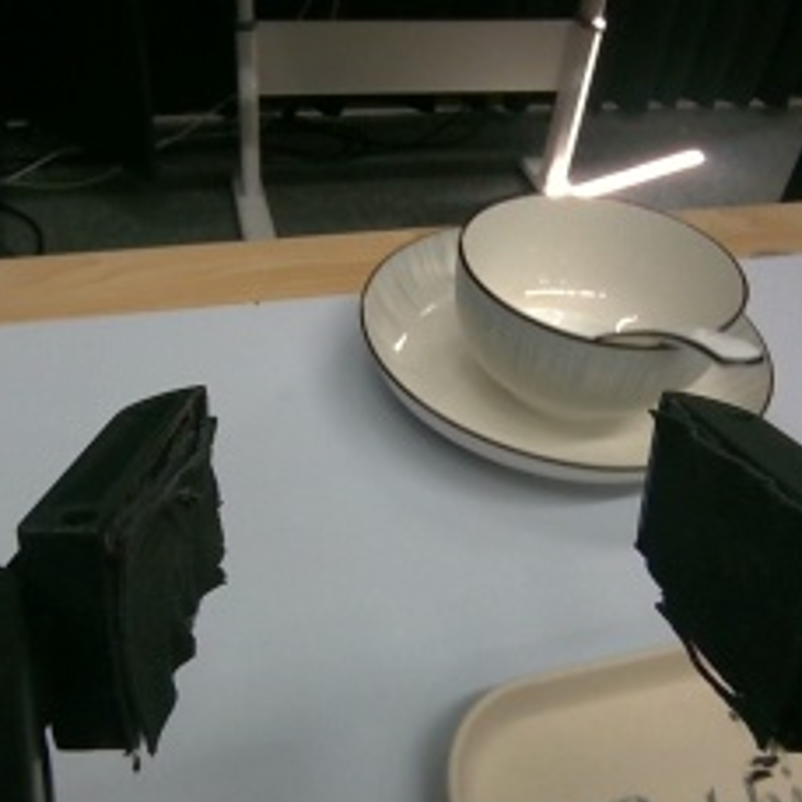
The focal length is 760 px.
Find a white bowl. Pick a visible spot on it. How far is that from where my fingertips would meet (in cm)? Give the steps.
Where the fingertips would meet: pixel (425, 471), depth ≈ 11.4 cm
White bowl: pixel (586, 271), depth ≈ 35.0 cm
Ahead = object depth - fingertip depth = 35.0 - 11.4 = 23.6 cm
Right of the fingertips ≈ 9.4 cm
Down from the fingertips ≈ -7.7 cm
Straight-line distance = √(ahead² + right² + down²) = √(23.6² + 9.4² + (-7.7)²) = 26.5 cm
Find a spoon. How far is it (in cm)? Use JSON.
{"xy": [702, 341], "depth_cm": 26.5}
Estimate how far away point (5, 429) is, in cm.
31.5
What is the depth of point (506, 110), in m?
2.305
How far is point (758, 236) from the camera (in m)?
0.525
